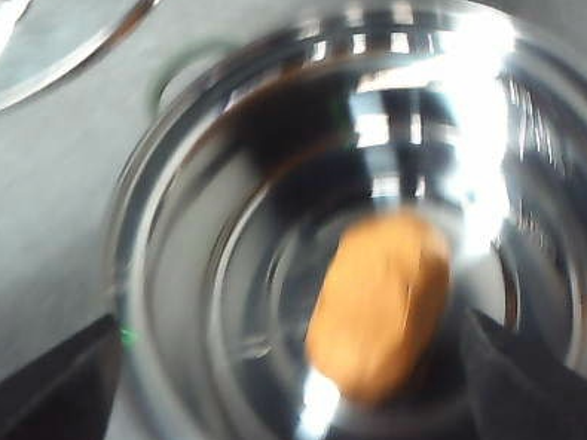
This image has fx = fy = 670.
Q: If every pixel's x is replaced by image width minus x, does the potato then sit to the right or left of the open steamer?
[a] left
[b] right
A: a
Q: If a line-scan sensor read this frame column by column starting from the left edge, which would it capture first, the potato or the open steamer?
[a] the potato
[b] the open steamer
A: b
